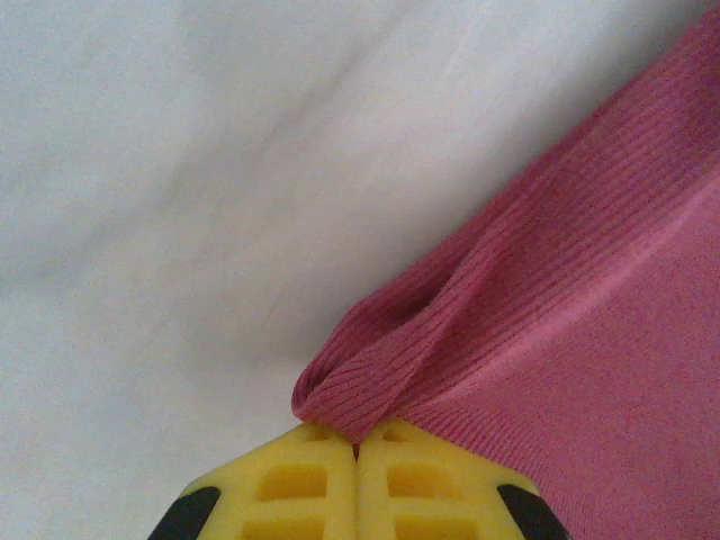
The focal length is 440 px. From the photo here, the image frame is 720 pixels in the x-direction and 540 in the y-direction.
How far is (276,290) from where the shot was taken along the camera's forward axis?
9.5cm

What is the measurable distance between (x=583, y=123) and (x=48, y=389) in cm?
12.7

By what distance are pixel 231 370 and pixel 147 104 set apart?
5.8cm

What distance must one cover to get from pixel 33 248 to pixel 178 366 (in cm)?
3.7

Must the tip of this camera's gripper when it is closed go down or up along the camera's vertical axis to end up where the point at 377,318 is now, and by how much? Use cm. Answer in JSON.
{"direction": "up", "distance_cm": 2.5}

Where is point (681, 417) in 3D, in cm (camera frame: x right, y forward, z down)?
(9.1, 12.1, 4.1)

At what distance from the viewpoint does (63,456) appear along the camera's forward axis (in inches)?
4.13

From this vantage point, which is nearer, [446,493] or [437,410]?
[446,493]

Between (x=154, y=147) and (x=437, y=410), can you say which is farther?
(x=437, y=410)

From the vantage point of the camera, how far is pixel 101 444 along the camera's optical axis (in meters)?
0.105

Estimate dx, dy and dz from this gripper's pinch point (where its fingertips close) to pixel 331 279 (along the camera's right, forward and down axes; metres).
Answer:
(-0.006, 0.003, -0.033)

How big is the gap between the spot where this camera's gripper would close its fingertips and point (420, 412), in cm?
1.5

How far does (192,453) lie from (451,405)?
6.6cm

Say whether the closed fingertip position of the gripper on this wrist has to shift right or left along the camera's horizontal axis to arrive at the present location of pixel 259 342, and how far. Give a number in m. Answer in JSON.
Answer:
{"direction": "left", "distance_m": 0.022}

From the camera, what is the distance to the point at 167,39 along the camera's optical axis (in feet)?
0.235

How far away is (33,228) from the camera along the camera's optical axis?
8.1 cm

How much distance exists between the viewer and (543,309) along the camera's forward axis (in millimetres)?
88

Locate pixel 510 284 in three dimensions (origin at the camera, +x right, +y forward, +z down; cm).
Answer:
(3.2, 9.0, 0.3)

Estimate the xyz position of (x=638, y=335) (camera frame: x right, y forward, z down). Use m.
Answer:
(0.068, 0.105, 0.015)

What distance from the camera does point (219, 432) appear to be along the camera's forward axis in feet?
0.359

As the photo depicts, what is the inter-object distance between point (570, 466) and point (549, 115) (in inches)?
3.75

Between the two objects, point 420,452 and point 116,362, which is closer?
point 420,452

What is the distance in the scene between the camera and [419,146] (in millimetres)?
86

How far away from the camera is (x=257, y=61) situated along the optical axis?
0.075 meters

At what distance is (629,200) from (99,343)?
0.367 feet
